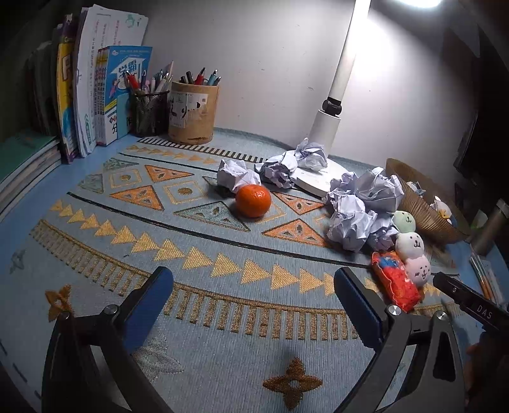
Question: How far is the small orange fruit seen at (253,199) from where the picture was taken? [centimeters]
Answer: 21.1 cm from the camera.

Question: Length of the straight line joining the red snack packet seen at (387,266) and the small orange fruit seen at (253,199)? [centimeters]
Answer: I'd say 17.2 cm.

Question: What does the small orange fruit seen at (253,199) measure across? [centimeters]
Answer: About 3.9 cm, judging by the image.

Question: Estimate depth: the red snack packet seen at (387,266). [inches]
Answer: That's 6.9 in.

